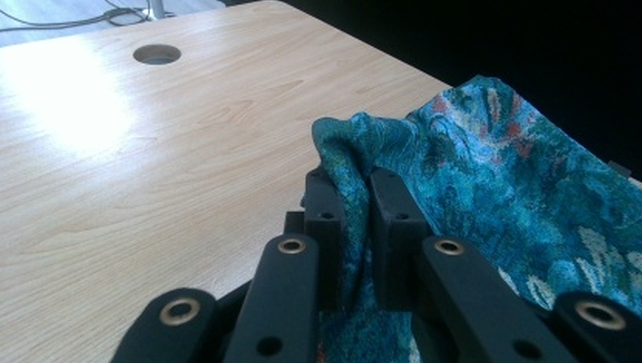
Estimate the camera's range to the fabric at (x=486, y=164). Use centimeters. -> 16.2cm
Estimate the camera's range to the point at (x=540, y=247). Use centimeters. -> 13.8cm
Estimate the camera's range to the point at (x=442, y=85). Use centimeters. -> 41.1cm
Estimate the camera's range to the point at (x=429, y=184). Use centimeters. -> 15.2cm
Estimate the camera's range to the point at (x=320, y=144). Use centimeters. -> 11.1cm
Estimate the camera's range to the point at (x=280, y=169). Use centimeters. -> 26.9cm
